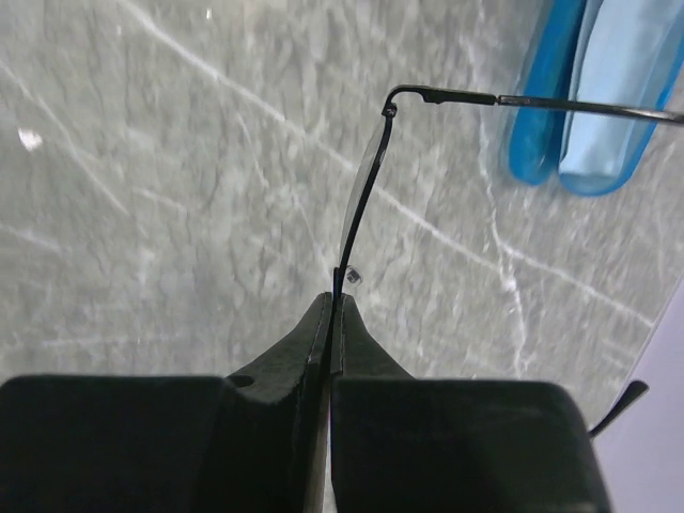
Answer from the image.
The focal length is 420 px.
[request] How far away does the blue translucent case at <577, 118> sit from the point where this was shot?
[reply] 0.316 m
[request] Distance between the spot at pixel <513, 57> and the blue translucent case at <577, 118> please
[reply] 0.070 m
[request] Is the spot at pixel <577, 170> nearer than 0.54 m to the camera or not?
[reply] yes
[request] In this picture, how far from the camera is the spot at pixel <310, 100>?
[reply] 0.251 m
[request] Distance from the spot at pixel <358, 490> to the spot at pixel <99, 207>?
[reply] 0.245 m
